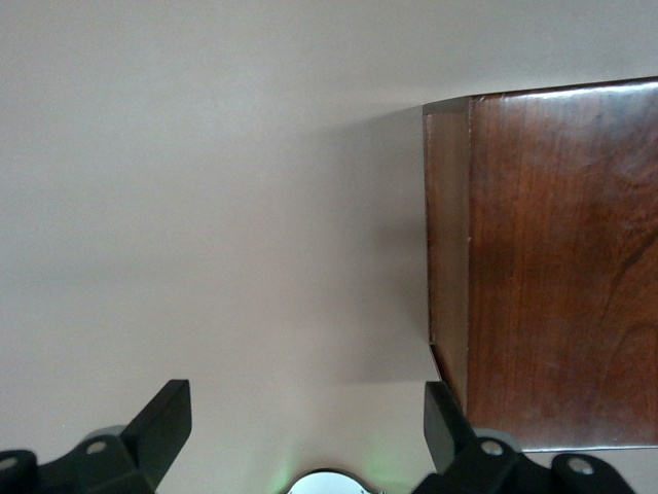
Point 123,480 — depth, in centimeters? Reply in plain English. Point 123,480 is at a depth of 8.6 cm.
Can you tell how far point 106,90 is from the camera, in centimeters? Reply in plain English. The camera is separated from point 106,90 by 51.8 cm.
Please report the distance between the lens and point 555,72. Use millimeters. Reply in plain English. The distance between the lens and point 555,72 is 483 mm.
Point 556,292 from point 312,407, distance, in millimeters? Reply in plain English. A string stretched from point 556,292 to point 312,407 would measure 443 mm.
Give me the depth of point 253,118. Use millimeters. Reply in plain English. Point 253,118 lies at roughly 519 mm from the camera.
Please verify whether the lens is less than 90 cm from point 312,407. yep
